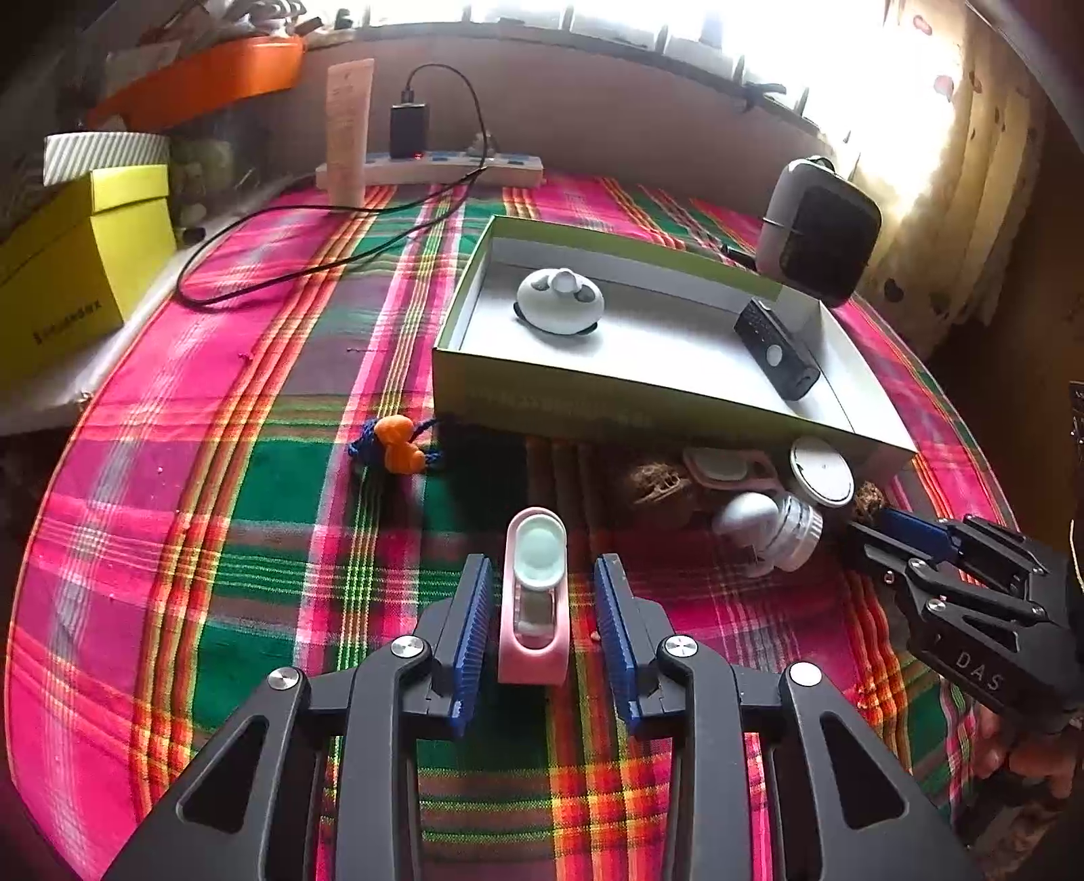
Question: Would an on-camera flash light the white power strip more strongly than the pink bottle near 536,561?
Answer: No

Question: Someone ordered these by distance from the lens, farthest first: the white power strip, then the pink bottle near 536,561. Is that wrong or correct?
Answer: Correct

